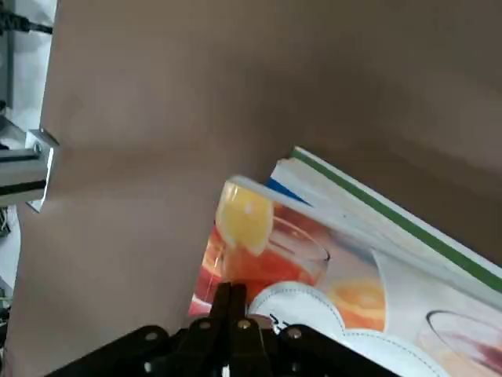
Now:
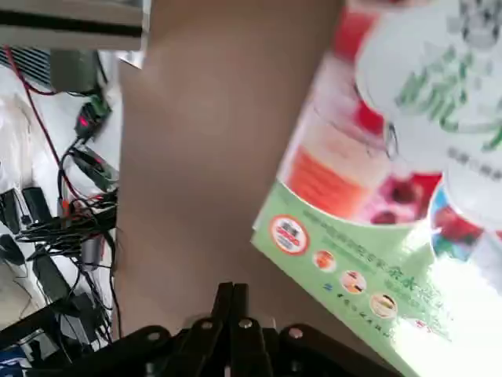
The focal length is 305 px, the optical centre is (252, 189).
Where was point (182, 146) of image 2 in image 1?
[78, 291]
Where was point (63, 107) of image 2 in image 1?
out of view
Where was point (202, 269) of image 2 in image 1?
out of view
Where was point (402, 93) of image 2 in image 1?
hidden
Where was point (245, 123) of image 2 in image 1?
[138, 290]
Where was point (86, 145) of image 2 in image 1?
out of view
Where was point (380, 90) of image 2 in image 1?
hidden
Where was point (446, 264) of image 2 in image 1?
out of view
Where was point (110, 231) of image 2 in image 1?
out of view
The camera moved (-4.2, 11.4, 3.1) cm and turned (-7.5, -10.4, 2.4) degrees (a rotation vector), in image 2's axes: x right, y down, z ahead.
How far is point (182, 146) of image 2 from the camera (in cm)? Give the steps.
Same point in image 1: (78, 291)
Lens distortion: small
Without the rotation = (78, 291) rotated by (7.5, 10.4, -2.4) degrees = (153, 247)
Shift in y = 247 - 146 = 101 px
Pixels from centre = 247 - 189 = 58 px
Depth = (focal length · move down - pixels from centre · move ahead) / shift = (305 · 11.4 - 58 · 3.1) / 101 = (3477 - 179.8) / 101 = 3297.2 / 101 = 32.6 cm
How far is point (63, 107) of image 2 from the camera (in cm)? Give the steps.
Same point in image 1: out of view, so can't triangulate
Estimated depth ≈ 45.9 cm
